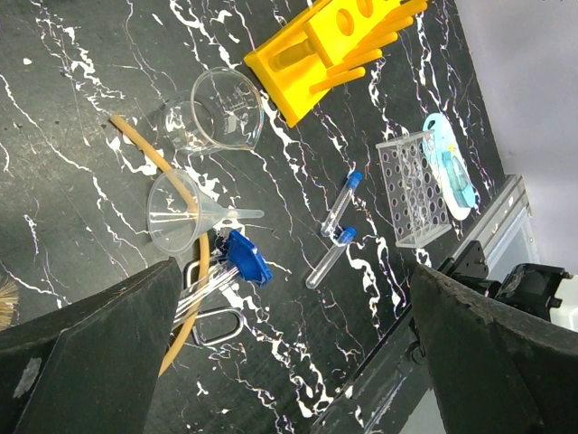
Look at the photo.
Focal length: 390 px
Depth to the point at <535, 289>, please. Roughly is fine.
46 cm
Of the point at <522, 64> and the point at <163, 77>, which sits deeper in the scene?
the point at <522, 64>
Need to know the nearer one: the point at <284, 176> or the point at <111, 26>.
the point at <111, 26>
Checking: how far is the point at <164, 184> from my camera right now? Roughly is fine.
32 cm
